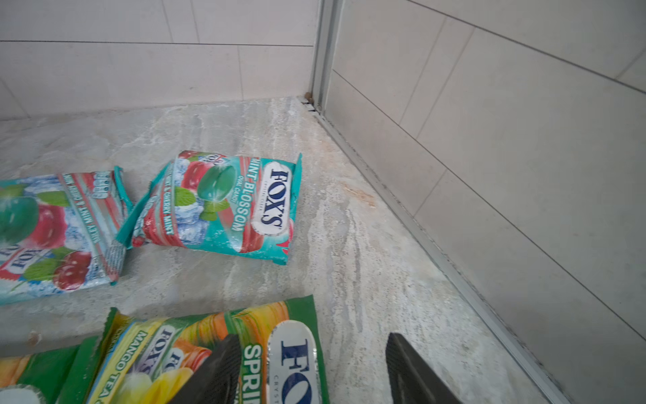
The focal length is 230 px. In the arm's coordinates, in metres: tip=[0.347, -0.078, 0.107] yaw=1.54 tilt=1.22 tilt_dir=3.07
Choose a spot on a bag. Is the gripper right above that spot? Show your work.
Bag: at (64, 213)
Where the gripper would land: (295, 384)
Offset right in the picture ≈ -0.210 m
Offset up in the picture ≈ 0.114 m
Picture right, in the arm's axes = (cos(yaw), sin(yaw)) = (cos(1.54), sin(1.54)) = (0.031, 1.000)
Picture up, in the arm's axes = (-sin(yaw), cos(yaw)) = (-1.000, 0.031)
Move = offset right × picture right + offset up × picture up = -0.210 × (0.031, 1.000) + 0.114 × (-1.000, 0.031) = (-0.121, -0.206) m
Target = tip + move = (0.347, -0.078) + (-0.121, -0.206) = (0.226, -0.284) m
Distance to move = √((-0.121)² + (-0.206)²) = 0.239 m
Lined up (within 0.02 m)? 0.239 ≥ 0.02, so no
